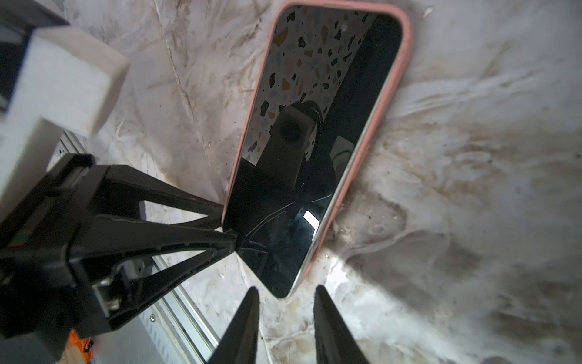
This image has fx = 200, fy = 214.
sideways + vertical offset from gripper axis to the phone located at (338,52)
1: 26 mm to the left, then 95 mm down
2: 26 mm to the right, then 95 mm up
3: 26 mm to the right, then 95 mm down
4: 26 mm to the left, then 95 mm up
2: 26 mm to the right, then 95 mm up
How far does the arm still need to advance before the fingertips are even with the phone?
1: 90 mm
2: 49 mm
2: 49 mm
